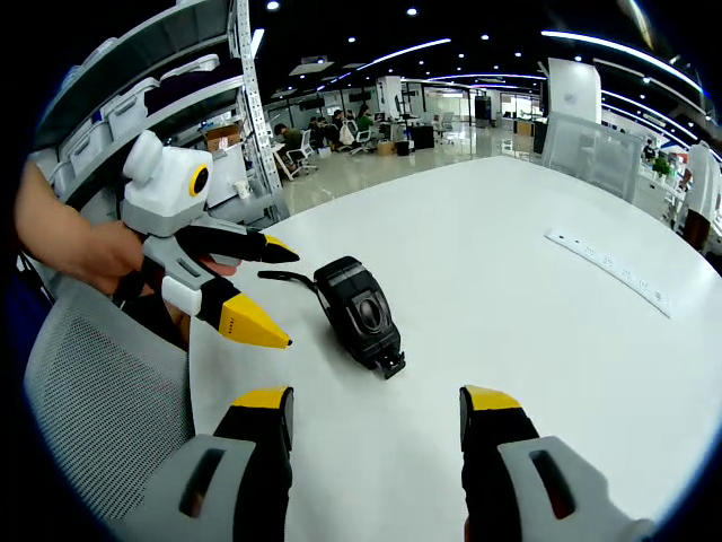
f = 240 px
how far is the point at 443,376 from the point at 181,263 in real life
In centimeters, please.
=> 23.2
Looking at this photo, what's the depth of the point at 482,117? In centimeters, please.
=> 471.5
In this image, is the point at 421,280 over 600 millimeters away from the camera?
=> nope
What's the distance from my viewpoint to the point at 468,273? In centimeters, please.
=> 29.6
